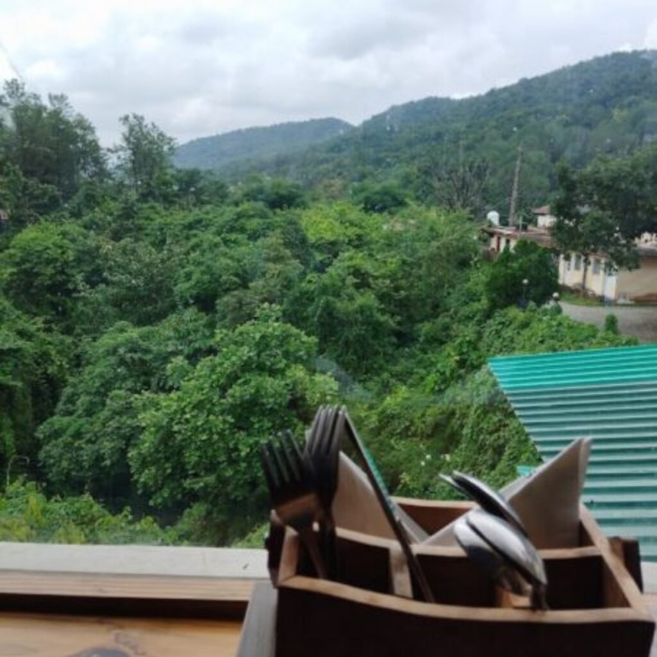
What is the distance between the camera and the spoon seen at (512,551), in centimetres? 64.3 cm.
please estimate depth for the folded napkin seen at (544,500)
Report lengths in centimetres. 75.0 cm.
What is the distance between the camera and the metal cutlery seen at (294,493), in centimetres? 69.9 cm.
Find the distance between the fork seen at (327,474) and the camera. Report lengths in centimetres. 70.7 cm.
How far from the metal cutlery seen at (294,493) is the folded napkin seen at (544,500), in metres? 0.185 m.
